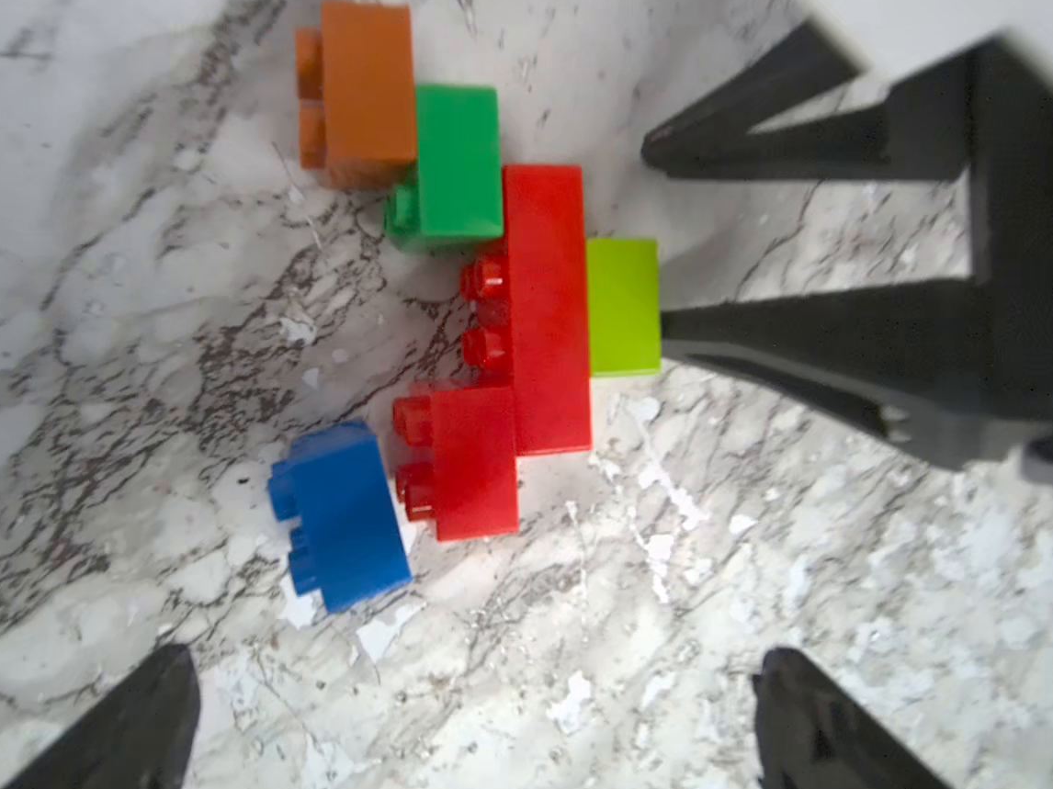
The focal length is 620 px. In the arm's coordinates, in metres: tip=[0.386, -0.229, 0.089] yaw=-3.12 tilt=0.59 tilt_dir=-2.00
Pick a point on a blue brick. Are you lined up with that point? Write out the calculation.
Blue brick: at (332, 514)
Going straight down, the gripper lands at: (420, 583)
Error right in the image ≈ -0.019 m
Error up in the image ≈ 0.014 m
Image right, in the arm's axes = (cos(yaw), sin(yaw)) = (cos(-3.12), sin(-3.12)) = (-1.000, -0.022)
Image up, in the arm's axes = (-sin(yaw), cos(yaw)) = (0.022, -1.000)
Move = error right × image right + error up × image up = -0.019 × (-1.000, -0.022) + 0.014 × (0.022, -1.000) = (0.019, -0.014) m
Target = tip + move = (0.386, -0.229) + (0.019, -0.014) = (0.405, -0.243) m
Distance to move = √(0.019² + (-0.014)²) = 0.024 m
Lined up (within 0.02 m)? 0.024 ≥ 0.02, so no
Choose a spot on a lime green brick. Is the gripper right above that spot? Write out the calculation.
Lime green brick: at (607, 262)
Going straight down, the gripper lands at: (420, 583)
Error right in the image ≈ 0.044 m
Error up in the image ≈ 0.066 m
Image right, in the arm's axes = (cos(yaw), sin(yaw)) = (cos(-3.12), sin(-3.12)) = (-1.000, -0.022)
Image up, in the arm's axes = (-sin(yaw), cos(yaw)) = (0.022, -1.000)
Move = error right × image right + error up × image up = 0.044 × (-1.000, -0.022) + 0.066 × (0.022, -1.000) = (-0.043, -0.067) m
Target = tip + move = (0.386, -0.229) + (-0.043, -0.067) = (0.343, -0.296) m
Distance to move = √((-0.043)² + (-0.067)²) = 0.080 m
Lined up (within 0.02 m)? 0.080 ≥ 0.02, so no
